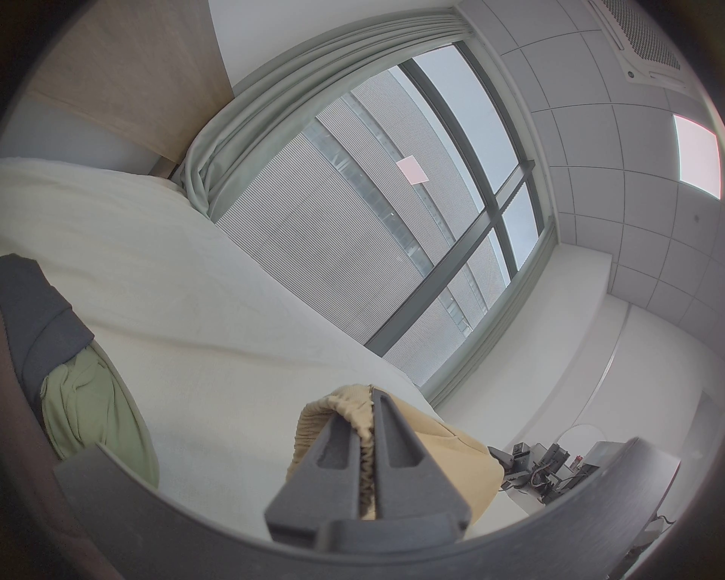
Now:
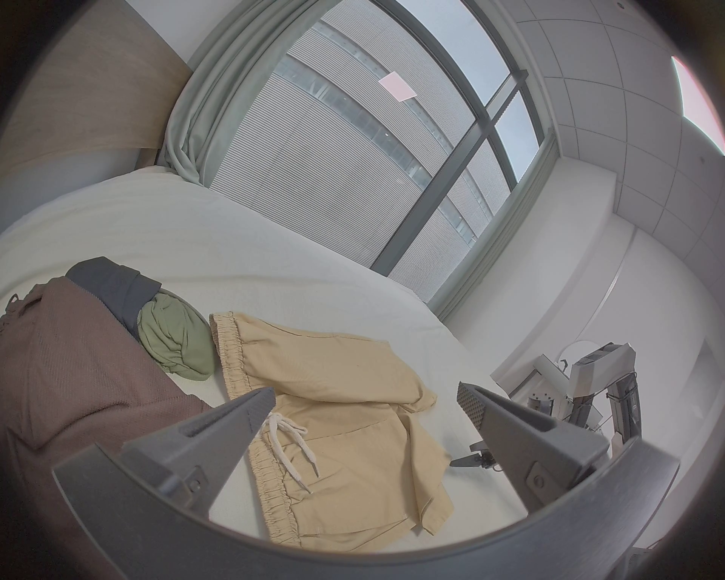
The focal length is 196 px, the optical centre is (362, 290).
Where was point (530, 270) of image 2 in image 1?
[525, 358]
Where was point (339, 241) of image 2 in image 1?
[334, 314]
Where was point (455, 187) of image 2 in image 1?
[455, 278]
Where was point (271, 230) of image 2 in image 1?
[266, 290]
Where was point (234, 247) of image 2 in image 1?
[217, 302]
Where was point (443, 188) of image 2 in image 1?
[446, 277]
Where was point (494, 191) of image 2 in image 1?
[490, 283]
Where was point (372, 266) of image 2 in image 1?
[366, 344]
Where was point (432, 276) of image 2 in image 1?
[425, 363]
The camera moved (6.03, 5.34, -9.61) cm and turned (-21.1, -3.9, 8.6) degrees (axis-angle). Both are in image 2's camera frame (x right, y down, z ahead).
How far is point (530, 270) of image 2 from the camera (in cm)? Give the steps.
Same point in image 1: (525, 358)
Lens distortion: too large to triangulate
Depth by eye ≈ 161.8 cm
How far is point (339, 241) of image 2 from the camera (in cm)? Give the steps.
Same point in image 1: (334, 314)
Lens distortion: small
With the camera's turn undone = (334, 314) rotated by (21.1, 3.9, -8.6) degrees = (346, 244)
Parallax in x = 346 - 339 = 7 px, too small to triangulate
Depth by eye ≈ 136.5 cm
